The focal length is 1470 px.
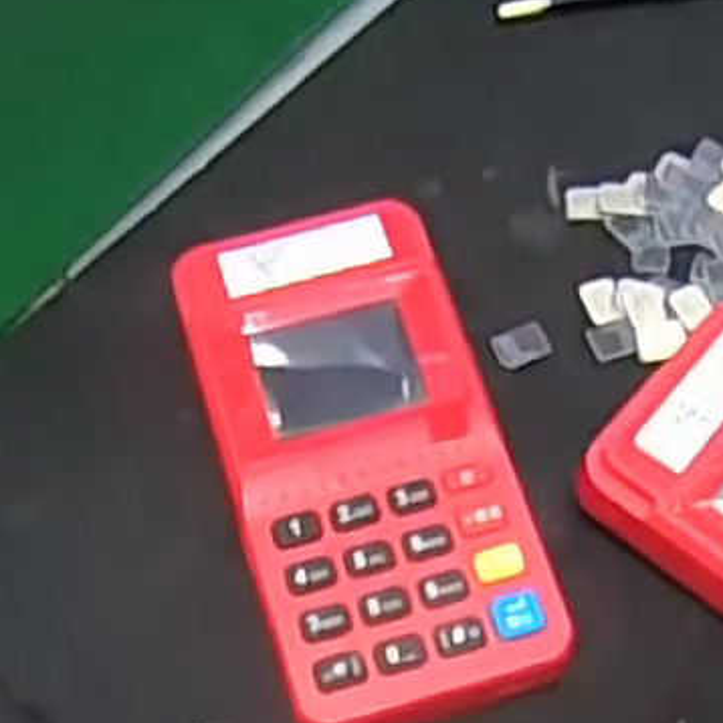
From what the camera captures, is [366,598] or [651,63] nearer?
[366,598]

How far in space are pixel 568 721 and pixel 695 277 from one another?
0.395ft

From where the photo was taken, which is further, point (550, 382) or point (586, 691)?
point (550, 382)

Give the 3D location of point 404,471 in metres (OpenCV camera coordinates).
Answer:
(0.010, 0.024, 0.323)

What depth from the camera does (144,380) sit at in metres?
0.351

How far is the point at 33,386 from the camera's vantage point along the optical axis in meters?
0.356

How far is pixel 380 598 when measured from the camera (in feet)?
1.014

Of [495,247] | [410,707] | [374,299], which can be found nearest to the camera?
[410,707]

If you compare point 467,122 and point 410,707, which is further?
point 467,122

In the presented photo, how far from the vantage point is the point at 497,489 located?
321 millimetres

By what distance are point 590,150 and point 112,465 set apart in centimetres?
15.0

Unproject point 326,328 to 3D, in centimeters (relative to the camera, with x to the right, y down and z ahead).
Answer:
(-0.8, -0.7, 33.9)

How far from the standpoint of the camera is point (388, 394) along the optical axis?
1.086 feet

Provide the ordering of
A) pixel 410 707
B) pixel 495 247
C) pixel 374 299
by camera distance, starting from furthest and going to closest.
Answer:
pixel 495 247
pixel 374 299
pixel 410 707

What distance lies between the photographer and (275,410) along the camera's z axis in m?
0.329

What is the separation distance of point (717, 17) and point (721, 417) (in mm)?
141

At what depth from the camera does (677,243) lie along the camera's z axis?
1.229 ft

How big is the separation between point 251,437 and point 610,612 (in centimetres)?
8.9

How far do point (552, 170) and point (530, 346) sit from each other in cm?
5.4

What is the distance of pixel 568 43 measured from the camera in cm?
40.6

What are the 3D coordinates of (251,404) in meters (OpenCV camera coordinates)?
(-0.025, 0.010, 0.329)

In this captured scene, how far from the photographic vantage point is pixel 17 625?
330 millimetres

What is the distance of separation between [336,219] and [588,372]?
0.071 metres
